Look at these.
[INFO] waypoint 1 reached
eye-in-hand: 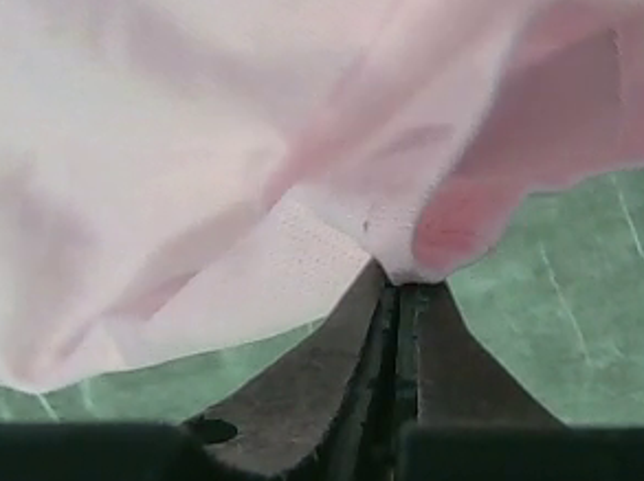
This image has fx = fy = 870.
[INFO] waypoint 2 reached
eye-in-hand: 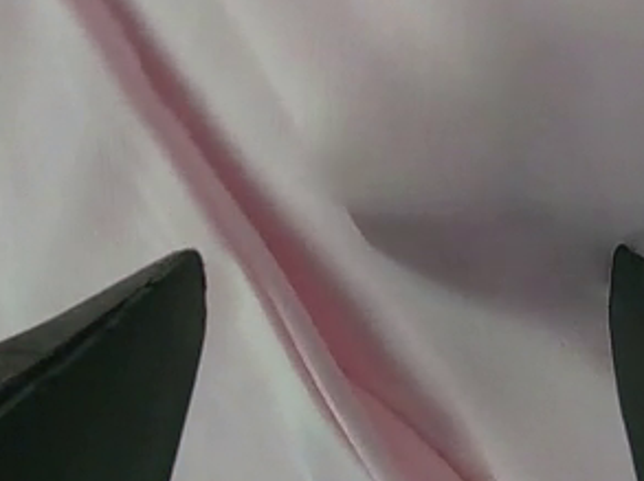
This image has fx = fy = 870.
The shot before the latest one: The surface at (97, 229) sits 0.253 meters from the camera.
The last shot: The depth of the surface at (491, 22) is 0.132 meters.
